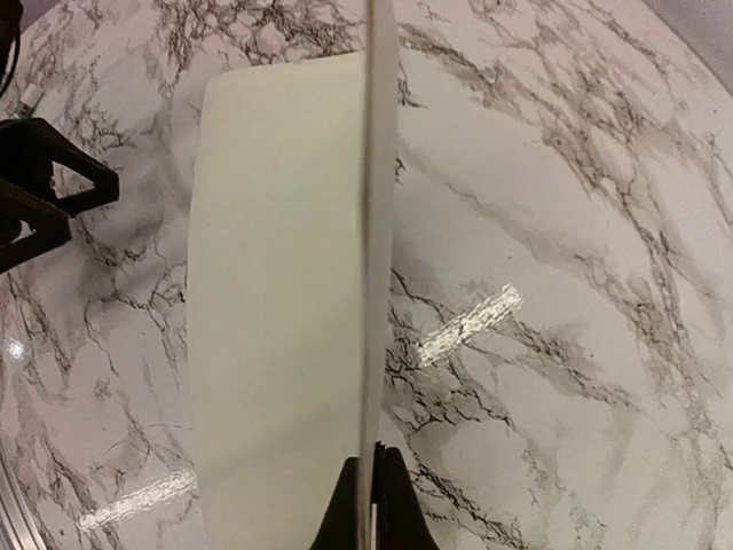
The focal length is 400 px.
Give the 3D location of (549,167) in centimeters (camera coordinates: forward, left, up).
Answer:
(22.0, -11.9, 6.5)

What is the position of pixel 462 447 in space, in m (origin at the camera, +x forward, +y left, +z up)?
(0.190, -0.055, -0.092)

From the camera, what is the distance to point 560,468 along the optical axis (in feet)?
0.590

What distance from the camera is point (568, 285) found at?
203 mm

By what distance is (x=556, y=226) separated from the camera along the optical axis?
0.212 m

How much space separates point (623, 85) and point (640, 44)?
0.218ft

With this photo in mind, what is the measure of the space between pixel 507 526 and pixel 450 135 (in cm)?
23.3

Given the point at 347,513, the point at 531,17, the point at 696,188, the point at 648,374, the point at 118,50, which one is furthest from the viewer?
the point at 118,50

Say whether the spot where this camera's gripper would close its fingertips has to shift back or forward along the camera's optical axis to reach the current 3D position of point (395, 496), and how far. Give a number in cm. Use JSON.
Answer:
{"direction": "back", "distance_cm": 2.0}

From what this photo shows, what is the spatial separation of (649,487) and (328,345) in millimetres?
216

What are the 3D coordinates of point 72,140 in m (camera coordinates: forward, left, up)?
(0.277, 0.254, 0.118)

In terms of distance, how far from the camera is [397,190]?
22.8 cm

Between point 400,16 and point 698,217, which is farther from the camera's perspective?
point 400,16

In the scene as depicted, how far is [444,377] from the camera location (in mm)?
200

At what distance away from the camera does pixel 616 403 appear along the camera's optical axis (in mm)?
184

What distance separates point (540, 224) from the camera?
0.213 meters

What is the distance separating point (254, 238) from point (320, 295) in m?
0.053

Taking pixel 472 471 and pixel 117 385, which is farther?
pixel 117 385

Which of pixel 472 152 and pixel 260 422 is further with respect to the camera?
pixel 472 152

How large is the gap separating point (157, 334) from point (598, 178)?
0.295 meters

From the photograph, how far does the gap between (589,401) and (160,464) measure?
0.838ft

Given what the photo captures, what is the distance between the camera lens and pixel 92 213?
0.831 feet

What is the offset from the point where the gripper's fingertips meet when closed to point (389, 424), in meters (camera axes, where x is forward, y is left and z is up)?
(0.104, -0.016, -0.028)

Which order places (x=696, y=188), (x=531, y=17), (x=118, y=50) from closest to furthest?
(x=696, y=188) < (x=531, y=17) < (x=118, y=50)

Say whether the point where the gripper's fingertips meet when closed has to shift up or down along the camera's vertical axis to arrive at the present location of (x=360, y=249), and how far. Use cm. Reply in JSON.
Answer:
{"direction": "up", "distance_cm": 6.5}

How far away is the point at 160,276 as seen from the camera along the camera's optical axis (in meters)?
0.233

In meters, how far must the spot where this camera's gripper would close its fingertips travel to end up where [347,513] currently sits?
0.026
